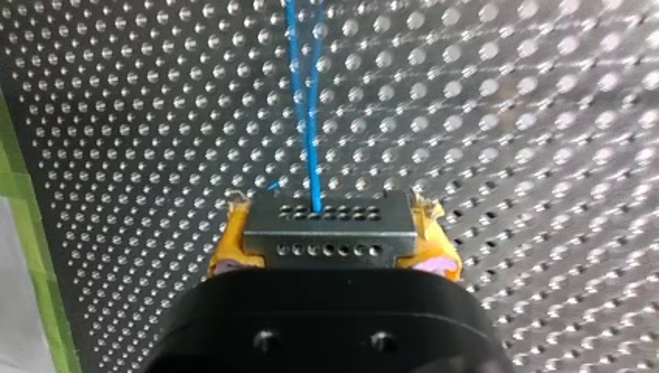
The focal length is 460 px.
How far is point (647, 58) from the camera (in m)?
0.235
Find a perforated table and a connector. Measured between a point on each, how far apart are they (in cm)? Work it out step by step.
Perforated table: pixel (527, 117), depth ≈ 26.5 cm
Connector: pixel (327, 216), depth ≈ 12.0 cm
Gap in the image plane ≈ 12.3 cm
Depth gap = 26.5 - 12.0 = 14.5 cm
Distance = √(gap in the image plane² + depth gap²) = √(12.3² + 14.5²) = 19.0 cm
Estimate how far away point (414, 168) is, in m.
0.300
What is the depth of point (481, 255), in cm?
30.1
